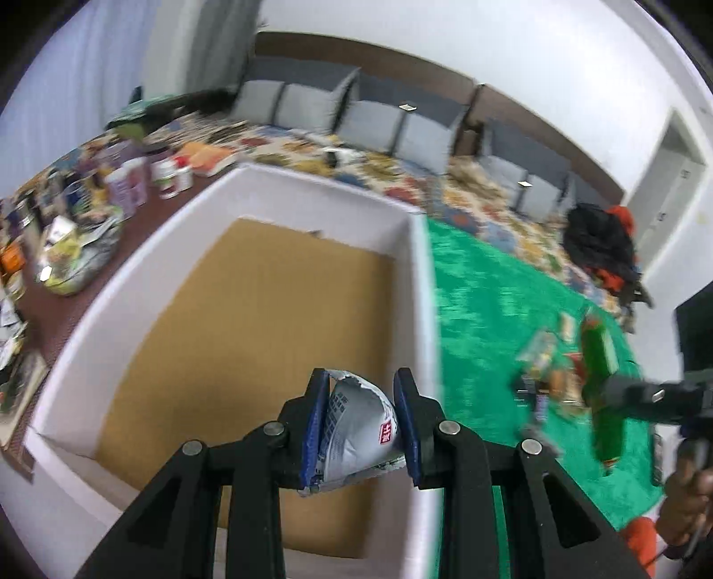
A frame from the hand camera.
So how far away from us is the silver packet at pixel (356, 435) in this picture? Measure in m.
0.08 meters.

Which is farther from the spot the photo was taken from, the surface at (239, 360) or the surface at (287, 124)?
The surface at (287, 124).

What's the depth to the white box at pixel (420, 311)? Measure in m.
0.27 meters.

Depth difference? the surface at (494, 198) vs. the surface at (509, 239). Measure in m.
0.19 meters.

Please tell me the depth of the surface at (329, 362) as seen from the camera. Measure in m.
0.31 meters.

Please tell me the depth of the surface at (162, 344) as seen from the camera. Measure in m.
0.25 meters.

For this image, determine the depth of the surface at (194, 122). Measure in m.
0.94 meters.

